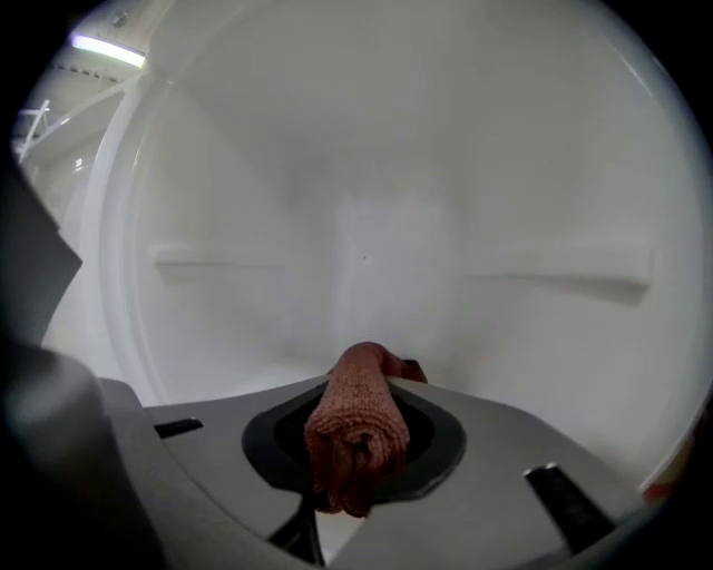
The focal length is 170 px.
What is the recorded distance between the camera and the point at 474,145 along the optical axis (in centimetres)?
12.2

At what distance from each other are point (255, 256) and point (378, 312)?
0.474 ft

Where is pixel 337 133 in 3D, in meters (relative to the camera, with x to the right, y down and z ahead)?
(-0.023, -0.170, 0.149)

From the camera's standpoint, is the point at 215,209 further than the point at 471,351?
No

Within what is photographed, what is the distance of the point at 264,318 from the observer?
0.180 m

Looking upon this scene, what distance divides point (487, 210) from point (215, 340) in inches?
11.28

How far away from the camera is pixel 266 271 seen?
0.178 metres

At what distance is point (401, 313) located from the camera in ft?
0.553

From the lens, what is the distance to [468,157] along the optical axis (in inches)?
5.02

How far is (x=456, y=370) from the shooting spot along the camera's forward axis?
0.498 feet

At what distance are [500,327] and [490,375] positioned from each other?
5.5 cm

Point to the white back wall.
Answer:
(368, 212)

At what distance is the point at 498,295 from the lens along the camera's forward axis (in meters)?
0.134

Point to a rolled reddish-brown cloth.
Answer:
(354, 445)

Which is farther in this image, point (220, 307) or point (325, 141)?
point (325, 141)

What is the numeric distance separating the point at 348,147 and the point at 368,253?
0.130m

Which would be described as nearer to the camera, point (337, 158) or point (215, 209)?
point (215, 209)

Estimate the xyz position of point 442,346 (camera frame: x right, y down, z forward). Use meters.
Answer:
(0.087, 0.063, 0.157)

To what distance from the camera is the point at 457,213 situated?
0.142m
